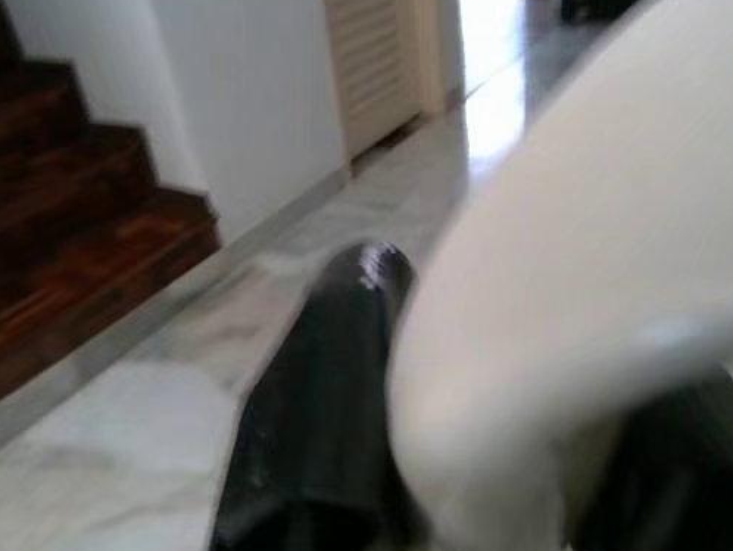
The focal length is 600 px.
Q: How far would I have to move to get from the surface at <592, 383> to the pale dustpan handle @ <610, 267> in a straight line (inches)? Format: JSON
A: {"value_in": 0.5}
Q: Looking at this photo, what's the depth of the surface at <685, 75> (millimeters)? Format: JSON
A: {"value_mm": 55}
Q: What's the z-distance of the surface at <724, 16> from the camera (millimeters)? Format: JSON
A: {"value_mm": 54}
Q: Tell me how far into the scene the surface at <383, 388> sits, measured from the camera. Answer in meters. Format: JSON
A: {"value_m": 0.063}
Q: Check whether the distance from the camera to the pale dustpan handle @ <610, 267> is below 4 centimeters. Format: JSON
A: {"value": false}
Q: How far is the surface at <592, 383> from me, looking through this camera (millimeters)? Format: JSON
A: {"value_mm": 58}
